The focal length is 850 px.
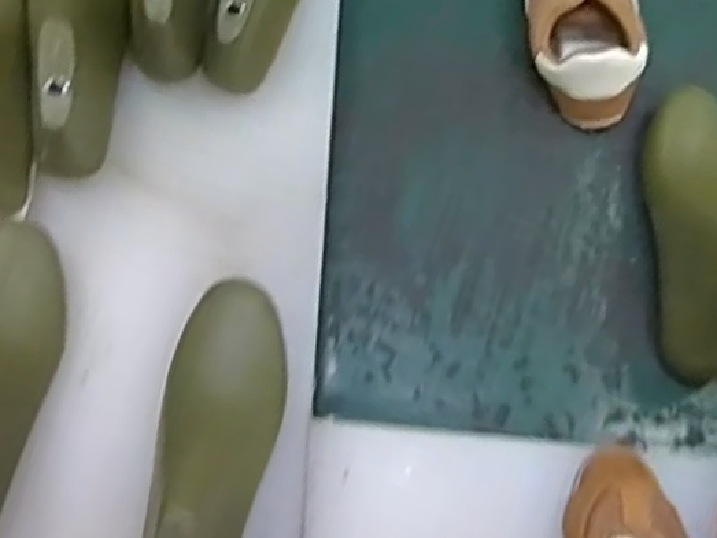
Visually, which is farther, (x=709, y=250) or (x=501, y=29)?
(x=501, y=29)

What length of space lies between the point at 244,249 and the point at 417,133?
18.9cm

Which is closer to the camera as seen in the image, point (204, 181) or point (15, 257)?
point (15, 257)

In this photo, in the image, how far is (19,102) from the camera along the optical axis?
23.77 inches

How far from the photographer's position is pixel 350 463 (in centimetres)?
60.1

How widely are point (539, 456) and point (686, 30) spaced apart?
1.441 ft

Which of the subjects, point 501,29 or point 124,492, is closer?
point 124,492

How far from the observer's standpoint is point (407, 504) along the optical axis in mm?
593

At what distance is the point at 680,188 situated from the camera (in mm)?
677

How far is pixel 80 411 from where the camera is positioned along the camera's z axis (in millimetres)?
585

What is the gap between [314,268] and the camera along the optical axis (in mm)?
645

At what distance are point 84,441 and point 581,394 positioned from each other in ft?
1.237

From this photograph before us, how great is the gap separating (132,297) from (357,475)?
0.204 meters

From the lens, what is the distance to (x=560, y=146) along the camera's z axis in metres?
0.740

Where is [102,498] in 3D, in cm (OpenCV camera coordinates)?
(-17.7, 15.7, 57.6)

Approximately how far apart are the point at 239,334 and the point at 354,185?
0.639 ft

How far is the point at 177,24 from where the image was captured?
0.625 metres

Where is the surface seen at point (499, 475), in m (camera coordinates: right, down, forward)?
(0.094, 0.140, 0.597)

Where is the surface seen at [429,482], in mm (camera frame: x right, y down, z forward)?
(47, 145, 597)

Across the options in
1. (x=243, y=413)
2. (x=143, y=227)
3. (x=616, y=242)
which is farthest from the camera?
(x=616, y=242)

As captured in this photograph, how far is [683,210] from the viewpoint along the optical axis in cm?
67.5

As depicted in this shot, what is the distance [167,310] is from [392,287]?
0.605ft

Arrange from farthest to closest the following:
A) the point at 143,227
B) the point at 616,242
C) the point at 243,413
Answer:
the point at 616,242
the point at 143,227
the point at 243,413
